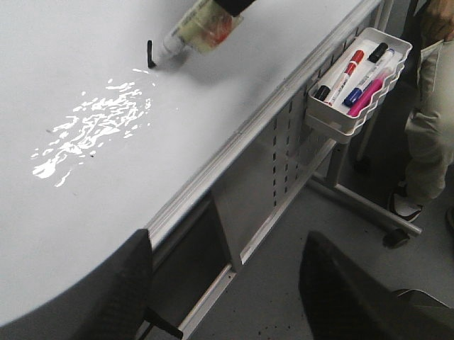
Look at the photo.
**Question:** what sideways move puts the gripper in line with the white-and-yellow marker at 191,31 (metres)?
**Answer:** left: 0.024

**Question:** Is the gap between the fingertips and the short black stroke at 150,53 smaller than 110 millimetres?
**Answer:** nope

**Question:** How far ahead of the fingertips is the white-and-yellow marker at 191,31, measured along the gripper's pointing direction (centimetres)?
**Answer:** 18.3

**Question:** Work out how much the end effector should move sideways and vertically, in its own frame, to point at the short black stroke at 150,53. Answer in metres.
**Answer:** left: 0.059; up: 0.050

